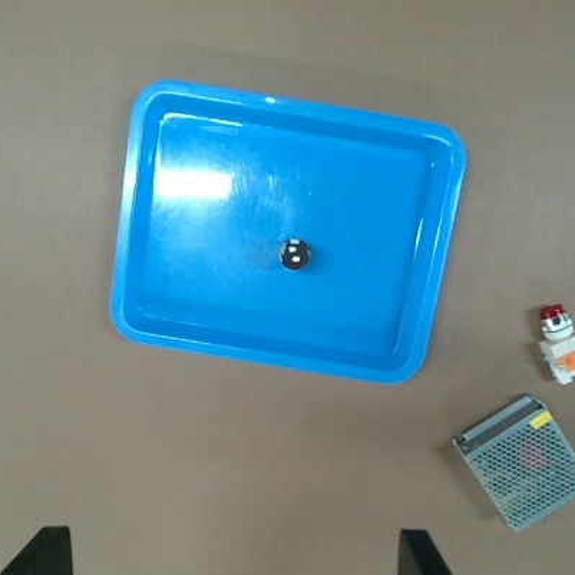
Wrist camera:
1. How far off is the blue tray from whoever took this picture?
58.0 centimeters.
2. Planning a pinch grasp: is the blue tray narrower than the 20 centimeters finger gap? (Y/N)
N.
